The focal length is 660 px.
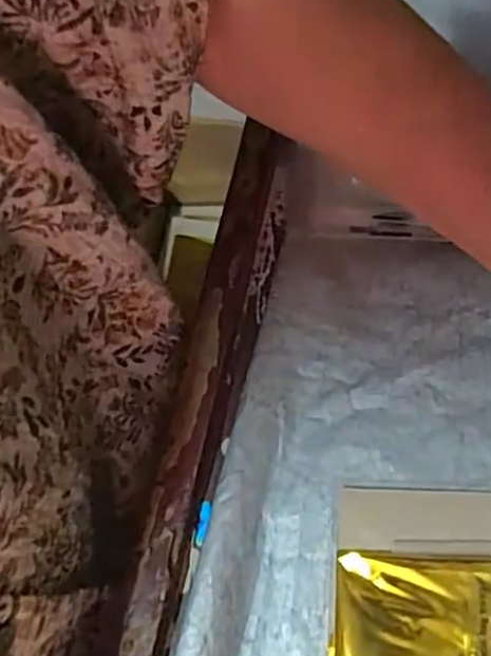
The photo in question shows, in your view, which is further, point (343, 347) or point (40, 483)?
point (343, 347)

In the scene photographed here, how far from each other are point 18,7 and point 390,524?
0.246 meters

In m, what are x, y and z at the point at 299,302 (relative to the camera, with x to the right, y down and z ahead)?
(0.030, -0.013, 0.337)

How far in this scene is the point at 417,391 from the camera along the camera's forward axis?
315mm

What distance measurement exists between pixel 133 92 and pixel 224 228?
0.334 feet

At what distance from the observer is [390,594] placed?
0.289 metres

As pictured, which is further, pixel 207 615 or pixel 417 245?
pixel 417 245

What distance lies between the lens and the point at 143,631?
0.301 metres

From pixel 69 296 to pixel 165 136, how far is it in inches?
3.03

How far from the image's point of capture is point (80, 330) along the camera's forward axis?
1.011 feet

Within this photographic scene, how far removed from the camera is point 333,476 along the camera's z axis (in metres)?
0.312

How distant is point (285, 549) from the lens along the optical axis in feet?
1.008

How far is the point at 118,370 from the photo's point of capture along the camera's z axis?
336 millimetres

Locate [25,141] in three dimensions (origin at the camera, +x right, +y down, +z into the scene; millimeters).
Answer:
(-69, -62, 238)

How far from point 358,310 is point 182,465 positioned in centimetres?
11.2

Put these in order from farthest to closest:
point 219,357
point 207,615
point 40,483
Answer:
point 219,357 > point 207,615 > point 40,483

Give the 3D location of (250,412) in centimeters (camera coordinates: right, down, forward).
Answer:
(0.6, 4.0, 32.4)

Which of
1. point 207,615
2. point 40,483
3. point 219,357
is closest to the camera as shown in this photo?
point 40,483

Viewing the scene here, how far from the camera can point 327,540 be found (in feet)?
0.996

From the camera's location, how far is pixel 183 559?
315mm

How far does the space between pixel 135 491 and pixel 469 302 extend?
19.7cm

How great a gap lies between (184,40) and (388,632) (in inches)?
9.96
